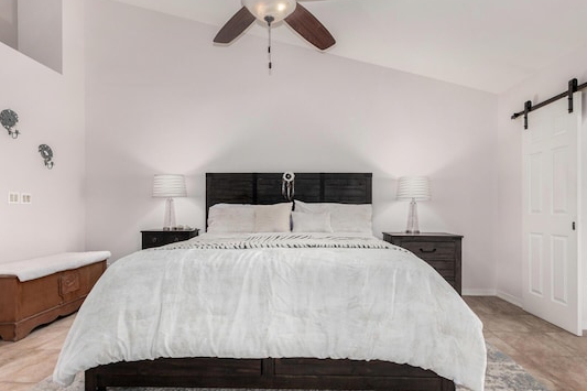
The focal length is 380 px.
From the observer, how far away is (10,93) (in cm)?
357

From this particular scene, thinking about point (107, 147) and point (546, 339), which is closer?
point (546, 339)

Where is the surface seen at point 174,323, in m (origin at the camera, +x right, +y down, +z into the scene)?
(-0.63, 0.68, 2.04)

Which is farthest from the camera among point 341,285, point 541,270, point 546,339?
point 541,270

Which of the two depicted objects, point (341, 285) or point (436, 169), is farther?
point (436, 169)

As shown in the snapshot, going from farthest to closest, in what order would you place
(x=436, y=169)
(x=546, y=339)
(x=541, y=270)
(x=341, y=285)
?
(x=436, y=169), (x=541, y=270), (x=546, y=339), (x=341, y=285)

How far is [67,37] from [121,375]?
3947 mm

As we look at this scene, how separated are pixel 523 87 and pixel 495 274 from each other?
2.14 m

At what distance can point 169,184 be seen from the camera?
13.8 feet

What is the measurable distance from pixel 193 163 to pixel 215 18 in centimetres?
172

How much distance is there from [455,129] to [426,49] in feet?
3.68

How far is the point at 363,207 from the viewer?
4.06m

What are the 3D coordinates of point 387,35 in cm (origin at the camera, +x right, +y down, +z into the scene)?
(93, -159, 374)

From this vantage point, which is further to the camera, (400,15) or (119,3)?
(119,3)

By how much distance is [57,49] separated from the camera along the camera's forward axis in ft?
13.9

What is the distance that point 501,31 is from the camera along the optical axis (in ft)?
10.4

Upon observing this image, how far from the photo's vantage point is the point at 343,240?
9.35 feet

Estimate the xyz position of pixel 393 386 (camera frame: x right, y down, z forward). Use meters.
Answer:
(0.53, 1.00, 2.03)

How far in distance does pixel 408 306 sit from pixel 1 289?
10.2ft

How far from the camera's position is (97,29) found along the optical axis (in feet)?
15.1

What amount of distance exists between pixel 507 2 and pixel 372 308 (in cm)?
246

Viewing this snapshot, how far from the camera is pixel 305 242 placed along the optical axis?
2.70m

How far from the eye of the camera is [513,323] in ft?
11.3
